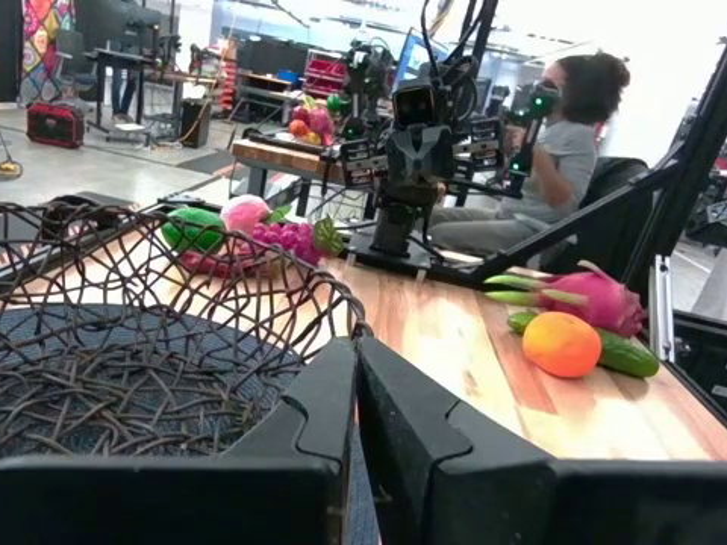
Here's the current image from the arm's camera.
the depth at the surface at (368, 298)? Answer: 63.5 cm
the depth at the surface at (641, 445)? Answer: 45.9 cm
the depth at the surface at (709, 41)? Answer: 446.1 cm
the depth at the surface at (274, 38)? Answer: 493.5 cm
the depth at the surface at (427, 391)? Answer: 7.9 cm
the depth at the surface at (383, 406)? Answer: 8.0 cm
